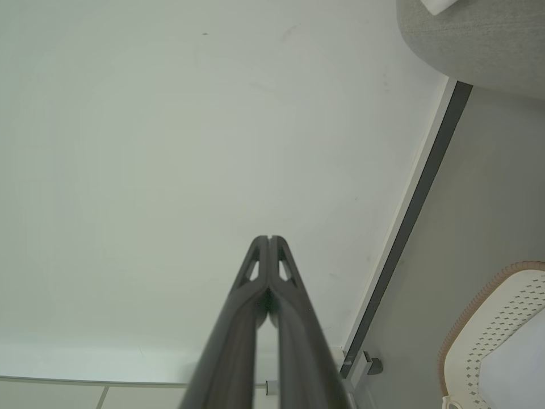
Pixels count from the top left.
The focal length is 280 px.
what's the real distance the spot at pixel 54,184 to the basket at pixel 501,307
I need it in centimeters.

~94.3 centimeters

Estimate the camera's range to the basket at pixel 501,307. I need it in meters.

It's 0.399 meters away.

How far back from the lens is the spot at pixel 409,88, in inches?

Somewhere near 24.7 inches.

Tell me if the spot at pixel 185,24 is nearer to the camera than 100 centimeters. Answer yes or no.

yes

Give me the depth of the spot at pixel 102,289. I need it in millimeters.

843 millimeters, roughly.

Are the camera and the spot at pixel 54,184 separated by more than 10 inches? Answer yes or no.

yes

